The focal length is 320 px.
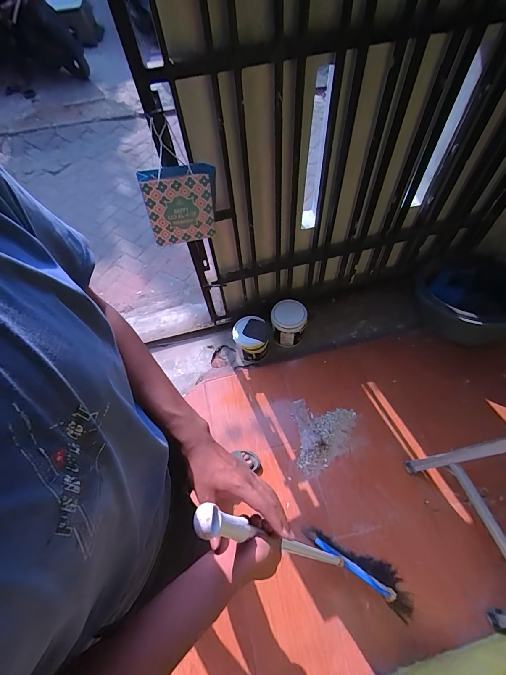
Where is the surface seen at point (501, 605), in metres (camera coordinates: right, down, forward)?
(0.800, 0.862, 1.045)

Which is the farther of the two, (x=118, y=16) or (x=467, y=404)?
(x=467, y=404)

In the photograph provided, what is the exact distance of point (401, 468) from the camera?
4.562ft

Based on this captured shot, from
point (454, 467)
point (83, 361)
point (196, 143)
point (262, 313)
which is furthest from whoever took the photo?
point (262, 313)

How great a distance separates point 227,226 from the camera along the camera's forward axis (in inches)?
48.72

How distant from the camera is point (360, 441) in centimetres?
146.7

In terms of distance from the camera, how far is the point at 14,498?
0.18 meters

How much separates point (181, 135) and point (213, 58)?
0.21 metres

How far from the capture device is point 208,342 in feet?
5.88

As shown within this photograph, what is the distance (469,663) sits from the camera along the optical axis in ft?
3.32

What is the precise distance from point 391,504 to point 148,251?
1.92 meters

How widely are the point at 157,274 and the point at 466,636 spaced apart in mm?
2133

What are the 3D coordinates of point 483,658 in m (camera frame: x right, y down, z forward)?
(0.723, 1.006, 1.014)

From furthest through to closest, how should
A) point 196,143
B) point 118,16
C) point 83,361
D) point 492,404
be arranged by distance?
1. point 492,404
2. point 196,143
3. point 118,16
4. point 83,361

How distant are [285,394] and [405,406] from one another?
1.838 ft

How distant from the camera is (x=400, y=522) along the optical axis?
1285 mm

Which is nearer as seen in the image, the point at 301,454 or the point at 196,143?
the point at 196,143

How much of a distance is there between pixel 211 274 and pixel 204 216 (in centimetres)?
44.5

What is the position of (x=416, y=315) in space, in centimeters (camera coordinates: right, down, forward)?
(86.9, -11.9, 172.0)

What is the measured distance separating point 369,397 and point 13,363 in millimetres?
1532

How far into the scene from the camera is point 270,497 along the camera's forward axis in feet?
1.52

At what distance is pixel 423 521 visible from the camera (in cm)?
126.7

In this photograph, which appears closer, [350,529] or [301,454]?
[350,529]
